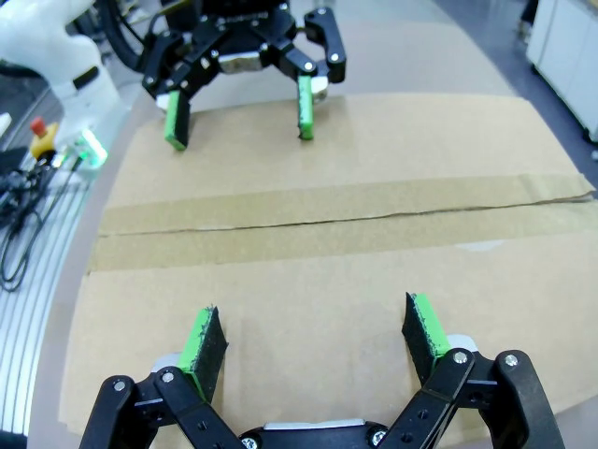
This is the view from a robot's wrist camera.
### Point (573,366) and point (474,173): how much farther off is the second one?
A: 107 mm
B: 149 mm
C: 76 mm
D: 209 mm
C

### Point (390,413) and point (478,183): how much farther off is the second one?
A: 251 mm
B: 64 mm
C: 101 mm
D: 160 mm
B

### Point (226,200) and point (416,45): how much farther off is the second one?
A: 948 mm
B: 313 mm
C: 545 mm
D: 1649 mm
B

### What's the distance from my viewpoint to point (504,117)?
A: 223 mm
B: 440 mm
A

